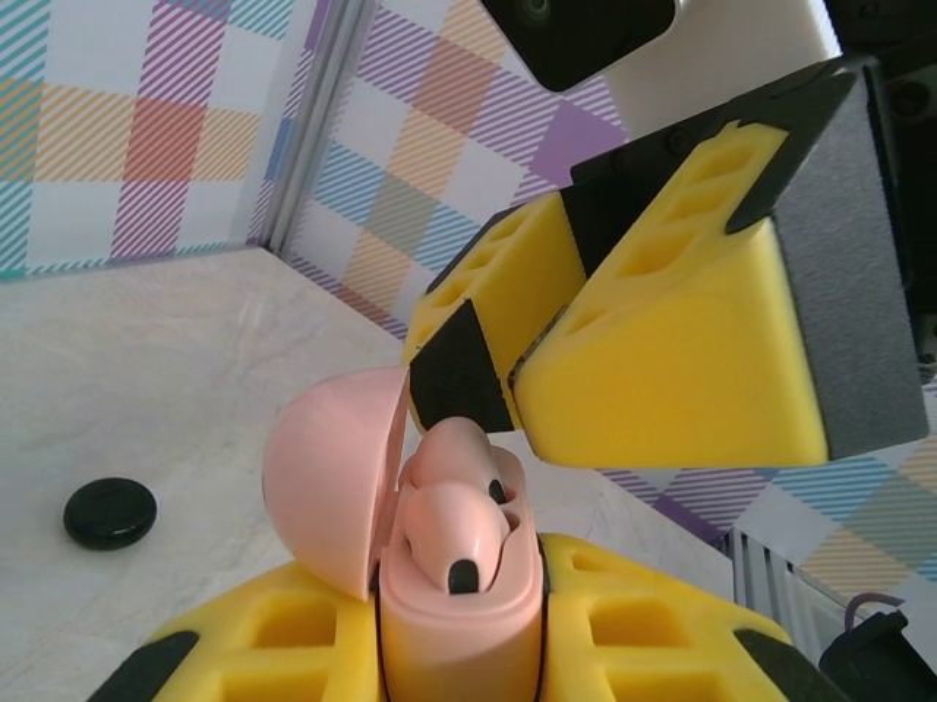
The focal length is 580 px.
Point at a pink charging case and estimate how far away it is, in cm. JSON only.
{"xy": [450, 647], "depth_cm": 6.0}
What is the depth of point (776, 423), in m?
0.074
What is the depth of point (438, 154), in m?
0.737
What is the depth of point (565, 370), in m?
0.077
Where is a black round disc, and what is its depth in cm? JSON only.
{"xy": [112, 512], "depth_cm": 34.3}
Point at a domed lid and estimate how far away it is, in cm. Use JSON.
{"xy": [337, 439], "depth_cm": 6.6}
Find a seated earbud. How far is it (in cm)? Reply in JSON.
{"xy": [457, 530], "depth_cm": 6.4}
